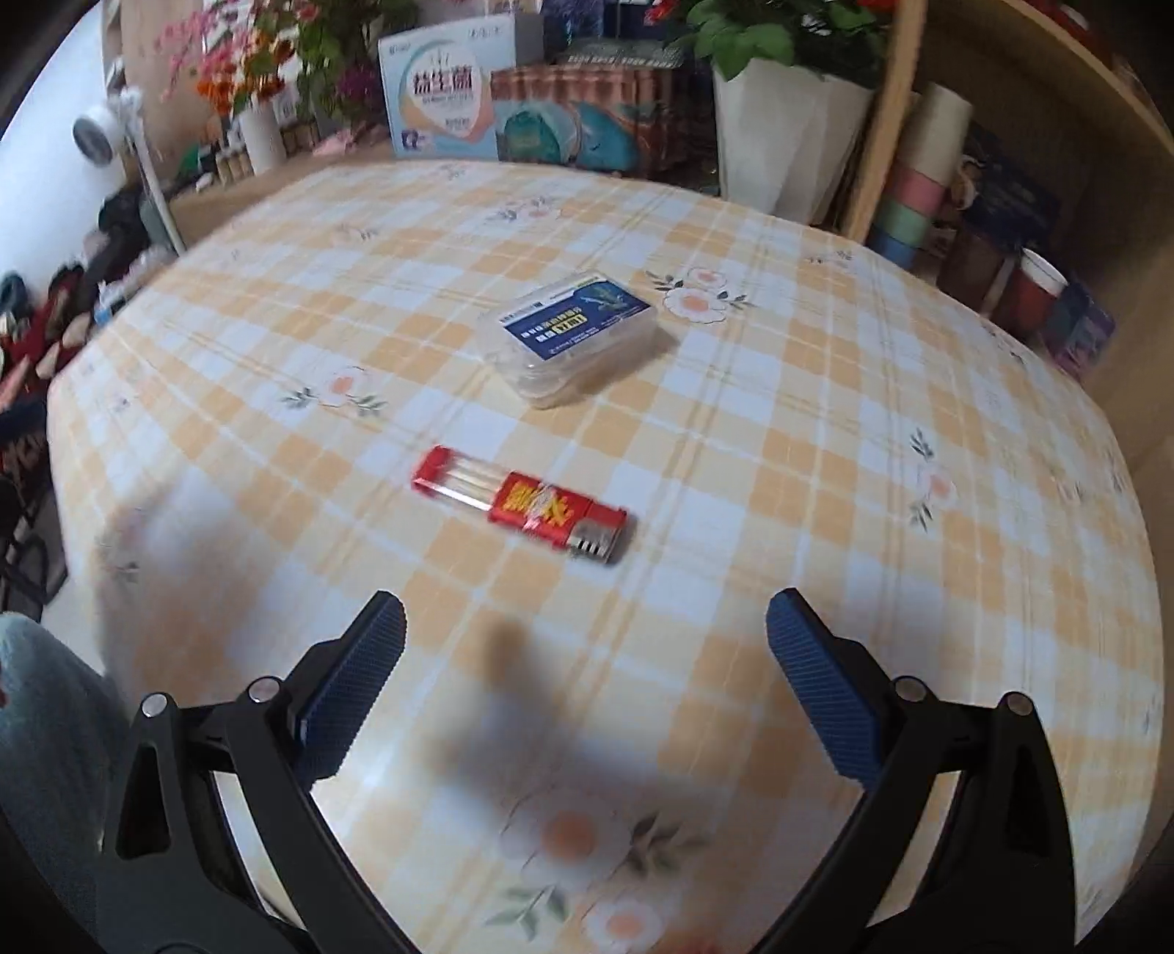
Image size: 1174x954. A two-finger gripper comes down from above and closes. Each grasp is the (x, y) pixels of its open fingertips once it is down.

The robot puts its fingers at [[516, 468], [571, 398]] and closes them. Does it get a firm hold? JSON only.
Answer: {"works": false, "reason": "misses"}

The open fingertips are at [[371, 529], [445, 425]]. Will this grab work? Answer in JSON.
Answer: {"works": false, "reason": "slips"}

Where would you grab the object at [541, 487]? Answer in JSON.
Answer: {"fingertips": [[484, 552], [540, 461]]}

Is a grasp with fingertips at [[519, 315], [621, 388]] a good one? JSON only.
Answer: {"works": true}

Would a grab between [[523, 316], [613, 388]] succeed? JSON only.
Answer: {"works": true}

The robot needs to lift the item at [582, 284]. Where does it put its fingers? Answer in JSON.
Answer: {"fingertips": [[473, 335], [566, 419]]}

